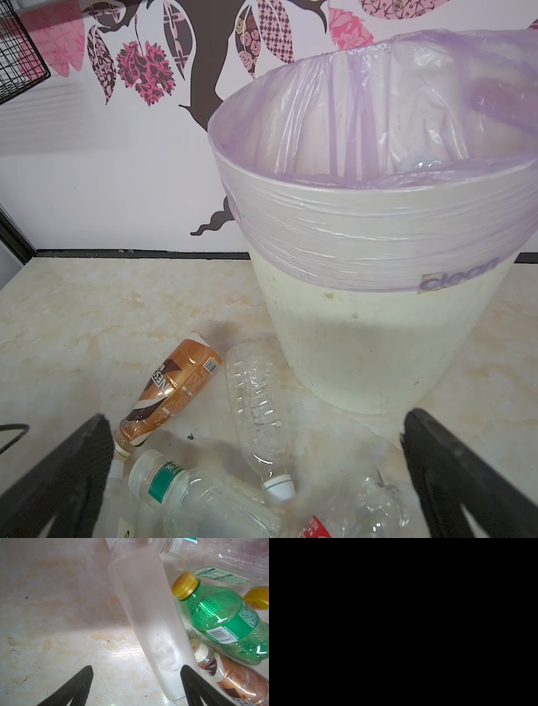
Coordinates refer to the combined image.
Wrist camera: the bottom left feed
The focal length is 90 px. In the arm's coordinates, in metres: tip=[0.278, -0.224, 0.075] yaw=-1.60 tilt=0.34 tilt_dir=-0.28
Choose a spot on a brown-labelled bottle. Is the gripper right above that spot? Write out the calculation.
Brown-labelled bottle: pixel (239, 683)
Going straight down, the gripper lands at: (131, 644)
Offset right in the image: about 0.152 m
Offset up in the image: about -0.042 m
Image right, in the arm's axes = (cos(yaw), sin(yaw)) = (cos(-1.60), sin(-1.60)) = (-0.029, -1.000)
Image up, in the arm's axes = (-sin(yaw), cos(yaw)) = (1.000, -0.029)
Move = offset right * image right + offset up * image up = 0.152 * (-0.029, -1.000) + (-0.042) * (1.000, -0.029) = (-0.046, -0.151) m
New position = tip + move = (0.278, -0.224) + (-0.046, -0.151) = (0.232, -0.375) m
Distance to move = sqrt((-0.046)^2 + (-0.151)^2) = 0.158 m
Lined up (within 0.02 m)? 0.158 >= 0.02, so no
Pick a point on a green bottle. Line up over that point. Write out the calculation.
Green bottle: pixel (227, 625)
Going straight down, the gripper lands at: (131, 644)
Offset right in the image: about 0.104 m
Offset up in the image: about 0.042 m
Image right, in the arm's axes = (cos(yaw), sin(yaw)) = (cos(-1.60), sin(-1.60)) = (-0.029, -1.000)
Image up, in the arm's axes = (-sin(yaw), cos(yaw)) = (1.000, -0.029)
Move = offset right * image right + offset up * image up = 0.104 * (-0.029, -1.000) + 0.042 * (1.000, -0.029) = (0.039, -0.105) m
New position = tip + move = (0.278, -0.224) + (0.039, -0.105) = (0.317, -0.329) m
Distance to move = sqrt(0.039^2 + (-0.105)^2) = 0.112 m
Lined up to begin with (within 0.02 m)? 0.112 >= 0.02, so no
